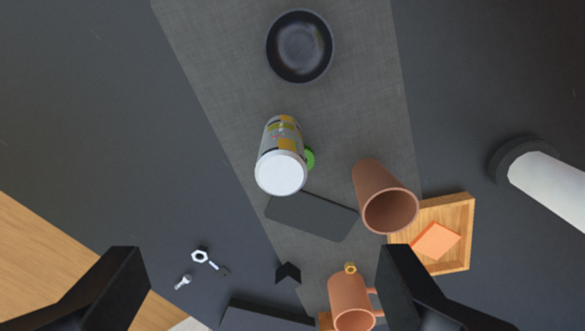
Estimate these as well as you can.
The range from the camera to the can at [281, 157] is 257 millimeters.
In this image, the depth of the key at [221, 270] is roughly 501 millimeters.
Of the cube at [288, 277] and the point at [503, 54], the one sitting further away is the cube at [288, 277].
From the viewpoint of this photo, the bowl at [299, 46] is 334 millimeters away.
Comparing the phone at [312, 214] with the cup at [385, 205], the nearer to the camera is the cup.
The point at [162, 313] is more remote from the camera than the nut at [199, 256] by 999 millimeters.
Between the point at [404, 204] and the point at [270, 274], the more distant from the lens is the point at [270, 274].
